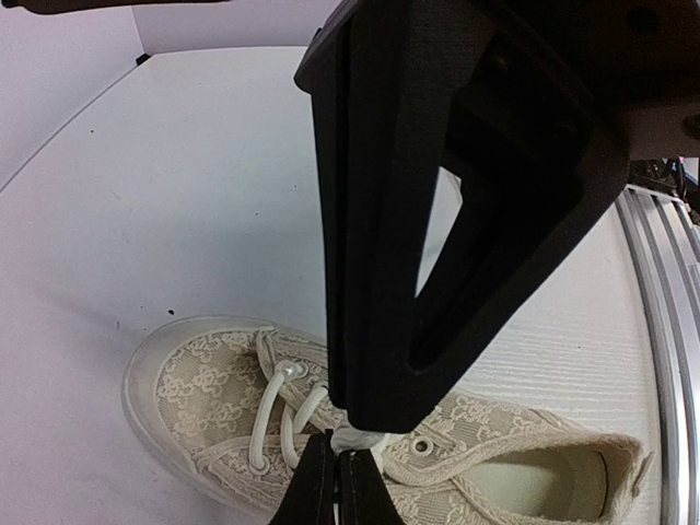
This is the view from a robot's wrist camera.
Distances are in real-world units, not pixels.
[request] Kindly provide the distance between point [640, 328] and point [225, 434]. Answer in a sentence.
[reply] Between point [640, 328] and point [225, 434], the distance is 276 mm.
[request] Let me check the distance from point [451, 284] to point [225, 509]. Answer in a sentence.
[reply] The segment joining point [451, 284] and point [225, 509] has a length of 170 mm.
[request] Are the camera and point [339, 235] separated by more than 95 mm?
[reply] No
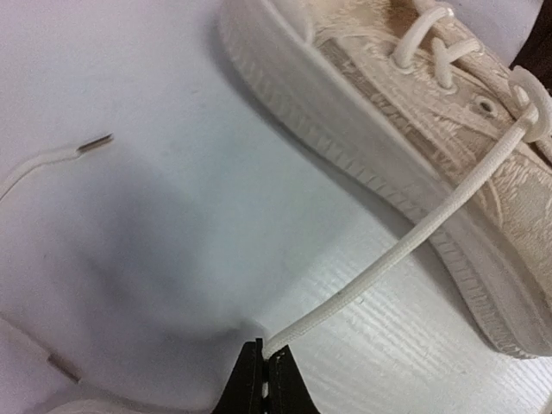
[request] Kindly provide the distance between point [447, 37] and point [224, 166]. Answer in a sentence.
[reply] Between point [447, 37] and point [224, 166], the distance is 102 mm.
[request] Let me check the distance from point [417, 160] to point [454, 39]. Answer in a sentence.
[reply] The segment joining point [417, 160] and point [454, 39] has a length of 53 mm.
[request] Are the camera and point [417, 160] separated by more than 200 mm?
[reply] No
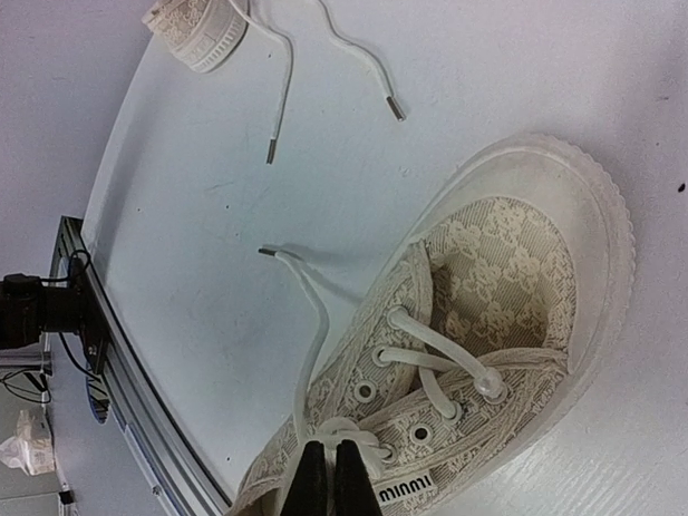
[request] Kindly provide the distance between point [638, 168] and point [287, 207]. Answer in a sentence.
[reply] Between point [638, 168] and point [287, 207], the distance is 207 mm.
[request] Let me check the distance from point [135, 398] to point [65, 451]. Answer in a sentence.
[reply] The segment joining point [135, 398] and point [65, 451] has a length of 444 mm.
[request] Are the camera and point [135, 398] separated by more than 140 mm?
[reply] Yes
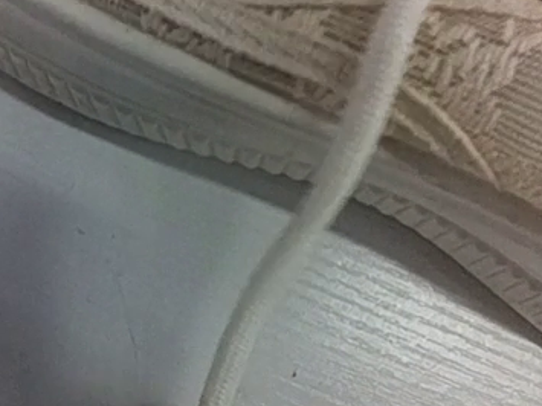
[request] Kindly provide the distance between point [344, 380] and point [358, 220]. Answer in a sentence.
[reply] Between point [344, 380] and point [358, 220], the distance is 36 mm.
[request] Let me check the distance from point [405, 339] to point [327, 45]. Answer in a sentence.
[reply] The segment joining point [405, 339] and point [327, 45] has a length of 73 mm.
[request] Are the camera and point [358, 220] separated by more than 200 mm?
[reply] No
